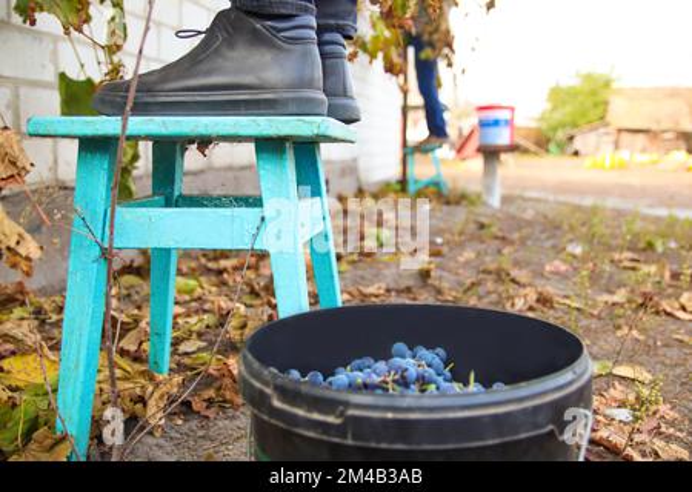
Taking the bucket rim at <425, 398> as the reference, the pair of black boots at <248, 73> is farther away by 32 centimetres.
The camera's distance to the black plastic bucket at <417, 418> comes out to 98 centimetres.
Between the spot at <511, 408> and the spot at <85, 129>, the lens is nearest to the spot at <511, 408>.
